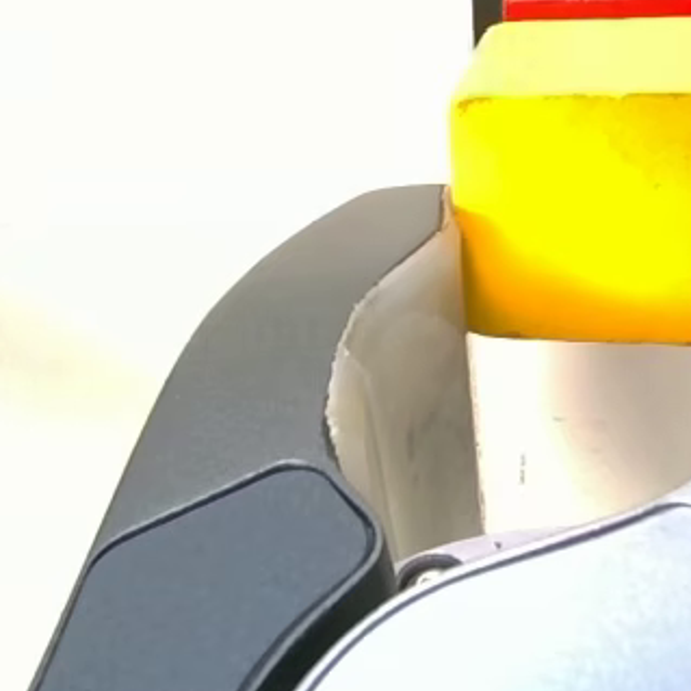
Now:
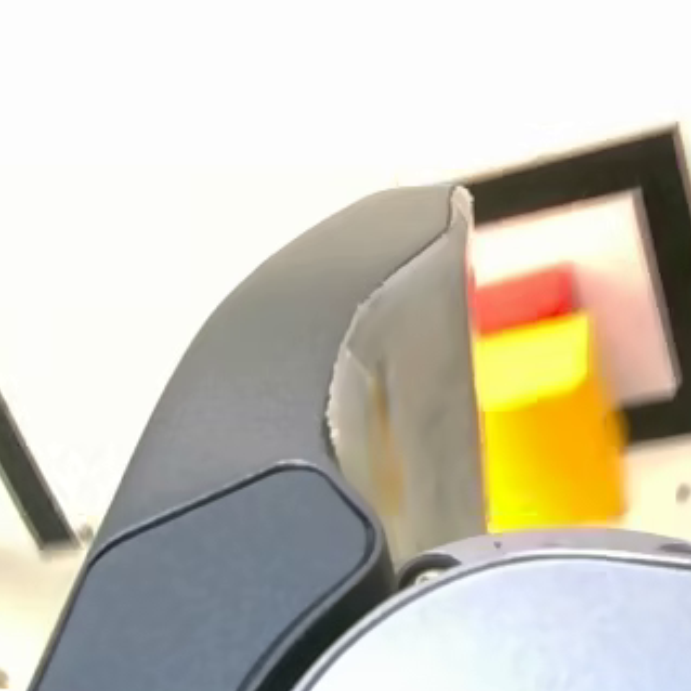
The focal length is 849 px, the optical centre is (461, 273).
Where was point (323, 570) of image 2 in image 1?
on the gripper
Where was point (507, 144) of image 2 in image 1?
out of view
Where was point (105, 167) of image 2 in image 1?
out of view
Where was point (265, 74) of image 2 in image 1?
out of view
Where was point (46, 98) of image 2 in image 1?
out of view
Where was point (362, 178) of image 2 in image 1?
out of view
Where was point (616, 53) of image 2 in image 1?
out of view
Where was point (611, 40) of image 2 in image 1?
out of view
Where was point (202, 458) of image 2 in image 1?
on the gripper
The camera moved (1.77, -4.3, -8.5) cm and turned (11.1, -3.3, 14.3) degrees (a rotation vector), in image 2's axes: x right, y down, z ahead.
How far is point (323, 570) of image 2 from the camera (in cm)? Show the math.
In image 1: it moves with the camera, so can't triangulate
Depth ≈ 6.5 cm
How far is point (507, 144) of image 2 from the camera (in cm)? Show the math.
In image 1: out of view, so can't triangulate
Depth ≈ 26.3 cm
